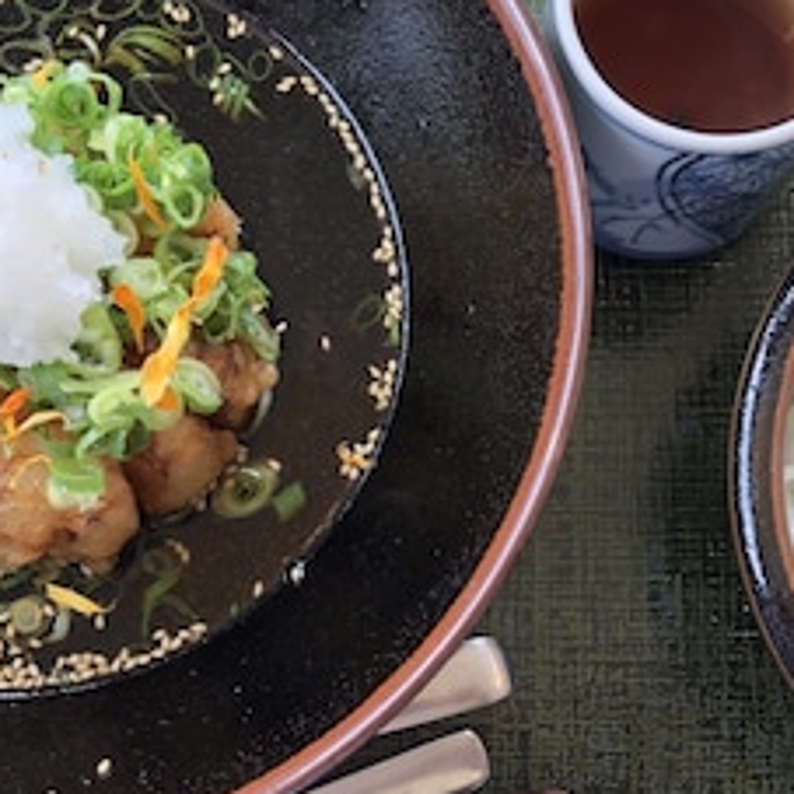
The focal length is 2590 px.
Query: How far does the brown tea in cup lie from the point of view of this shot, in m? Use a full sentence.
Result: The distance from the camera to the brown tea in cup comes out to 0.658 m.
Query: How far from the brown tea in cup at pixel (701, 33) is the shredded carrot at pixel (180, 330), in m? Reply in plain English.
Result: Straight-line distance, the shredded carrot at pixel (180, 330) to the brown tea in cup at pixel (701, 33): 0.158 m.
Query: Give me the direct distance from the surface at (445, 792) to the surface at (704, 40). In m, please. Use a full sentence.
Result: Taking depth into account, the surface at (445, 792) and the surface at (704, 40) are 0.201 m apart.
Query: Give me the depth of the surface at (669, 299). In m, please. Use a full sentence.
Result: The surface at (669, 299) lies at roughly 0.675 m from the camera.
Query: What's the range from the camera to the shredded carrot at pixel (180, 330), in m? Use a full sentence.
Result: The estimated depth of the shredded carrot at pixel (180, 330) from the camera is 0.608 m.
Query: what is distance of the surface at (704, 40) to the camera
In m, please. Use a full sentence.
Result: The camera depth at the surface at (704, 40) is 0.658 m.
